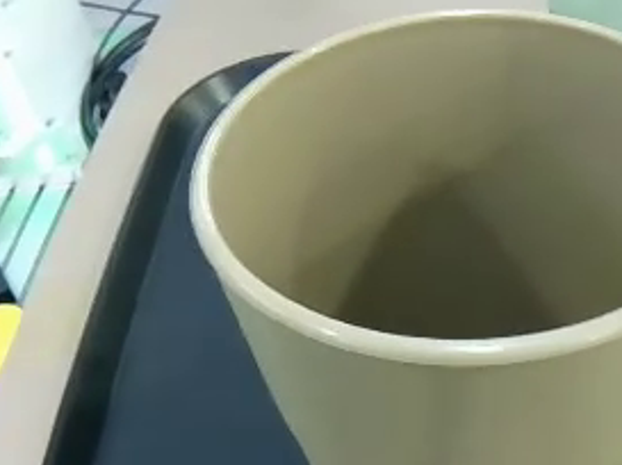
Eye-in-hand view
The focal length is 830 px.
closest to cam between pixel 183,413 and pixel 78,226? Answer in JSON. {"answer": "pixel 183,413"}
Find the distance between pixel 108,158 and the camera. In millimetres, please. Answer in JSON. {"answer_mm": 427}
For pixel 381,235 and pixel 240,80, whose distance to the camera is larger? Answer in JSON. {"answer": "pixel 240,80"}
What depth would a depth sensor at the camera report for pixel 468,44 (millimetres)? Answer in JSON. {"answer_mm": 156}
Say how far pixel 108,158 is from pixel 468,44. In millimetres, please. Answer in JSON. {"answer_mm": 303}
How much distance separates the camera from pixel 165,361 (millimetres)? Answer in JSON. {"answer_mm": 314}
